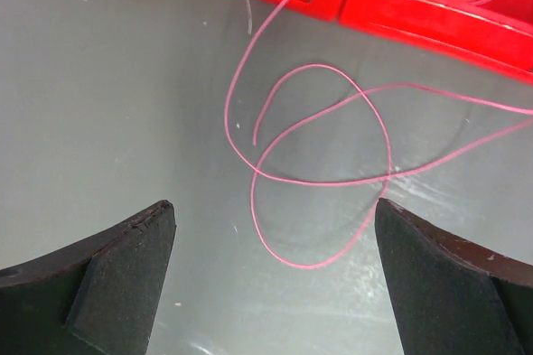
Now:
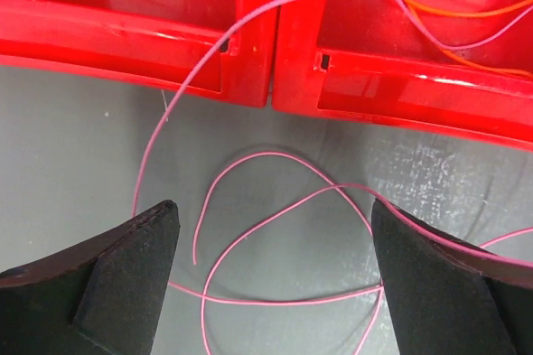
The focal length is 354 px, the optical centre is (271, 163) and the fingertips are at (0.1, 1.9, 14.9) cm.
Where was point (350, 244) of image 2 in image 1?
[369, 141]
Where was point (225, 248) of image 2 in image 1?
[276, 136]
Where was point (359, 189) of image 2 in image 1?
[382, 100]
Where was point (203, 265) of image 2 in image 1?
[259, 147]
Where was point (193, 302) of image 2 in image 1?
[247, 176]
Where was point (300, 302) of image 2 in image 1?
[326, 183]
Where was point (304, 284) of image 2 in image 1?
[331, 170]
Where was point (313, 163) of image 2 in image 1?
[352, 76]
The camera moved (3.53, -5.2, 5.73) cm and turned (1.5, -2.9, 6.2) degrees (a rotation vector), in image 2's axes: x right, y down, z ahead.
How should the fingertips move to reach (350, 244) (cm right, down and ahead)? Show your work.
In image 1: (369, 141)
Lens distortion: small
Without the rotation = (369, 141) rotated by (-1.5, 2.9, -6.2) degrees = (386, 138)
Shift in y = 138 - 244 = -106 px
Pixels from centre = 138 - 163 = -25 px
Depth = (focal length * move down - pixels from centre * move ahead) / shift = (354 * (-5.2) - (-25) * 5.73) / (-106) = (-1840.8 - (-143.25)) / (-106) = -1697.55 / (-106) = 16.0 cm
Right of the camera = (x - centre x) * depth / focal length = (350 - 271) * 16.0 / 354 = 3.6 cm
Down from the camera = (y - centre y) * depth / focal length = (244 - 163) * 16.0 / 354 = 3.7 cm
Offset = (right, down, depth) - fingertips = (3.6, 3.7, 16.0) - (0.1, 1.9, 14.9) = (3.5, 1.8, 1.1) cm
If I closed now, would that point be between the fingertips? no
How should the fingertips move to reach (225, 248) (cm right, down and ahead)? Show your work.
In image 1: (276, 136)
Lens distortion: small
Without the rotation = (276, 136) rotated by (-1.5, 2.9, -6.2) degrees = (291, 144)
Shift in y = 144 - 248 = -104 px
Pixels from centre = 144 - 163 = -19 px
Depth = (focal length * move down - pixels from centre * move ahead) / shift = (354 * (-5.2) - (-19) * 5.73) / (-104) = (-1840.8 - (-108.87)) / (-104) = -1731.93 / (-104) = 16.7 cm
Right of the camera = (x - centre x) * depth / focal length = (225 - 271) * 16.7 / 354 = -2.2 cm
Down from the camera = (y - centre y) * depth / focal length = (248 - 163) * 16.7 / 354 = 4.0 cm
Offset = (right, down, depth) - fingertips = (-2.2, 4.0, 16.7) - (0.1, 1.9, 14.9) = (-2.3, 2.1, 1.8) cm
If I closed now, would that point be between the fingertips? no
